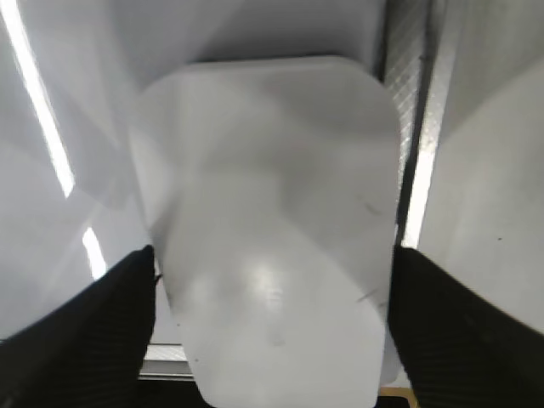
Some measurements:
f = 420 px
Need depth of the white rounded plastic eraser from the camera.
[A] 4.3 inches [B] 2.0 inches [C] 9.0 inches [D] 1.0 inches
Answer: A
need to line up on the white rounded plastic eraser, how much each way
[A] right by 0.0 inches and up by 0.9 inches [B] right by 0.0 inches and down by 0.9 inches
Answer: A
